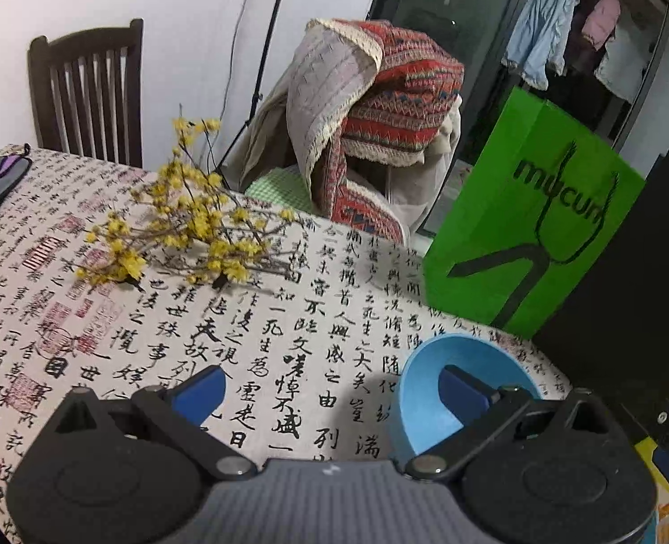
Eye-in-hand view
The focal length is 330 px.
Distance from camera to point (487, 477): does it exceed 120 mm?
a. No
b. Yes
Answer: a.
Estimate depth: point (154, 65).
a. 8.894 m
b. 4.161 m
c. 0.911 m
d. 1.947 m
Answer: c.
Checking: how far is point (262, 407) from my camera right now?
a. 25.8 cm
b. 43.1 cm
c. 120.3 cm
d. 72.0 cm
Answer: a.
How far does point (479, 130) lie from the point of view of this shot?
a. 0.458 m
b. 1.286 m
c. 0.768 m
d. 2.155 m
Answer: d.
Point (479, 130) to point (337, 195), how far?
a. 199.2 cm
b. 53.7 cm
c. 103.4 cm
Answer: a.
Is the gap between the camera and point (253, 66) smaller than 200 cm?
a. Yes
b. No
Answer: a.
